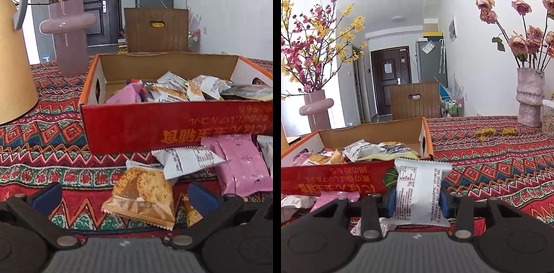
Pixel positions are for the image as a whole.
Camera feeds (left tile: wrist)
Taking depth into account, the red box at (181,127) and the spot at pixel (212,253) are 17.9 cm apart.
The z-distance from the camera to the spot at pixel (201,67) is 40.6 cm.
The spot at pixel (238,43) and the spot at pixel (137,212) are 150.0 cm apart.
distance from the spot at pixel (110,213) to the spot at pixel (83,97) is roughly 12.4 cm
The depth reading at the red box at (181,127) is 22.1 cm.
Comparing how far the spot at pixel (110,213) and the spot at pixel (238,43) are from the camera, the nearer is the spot at pixel (110,213).
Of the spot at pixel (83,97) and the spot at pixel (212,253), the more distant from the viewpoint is the spot at pixel (83,97).
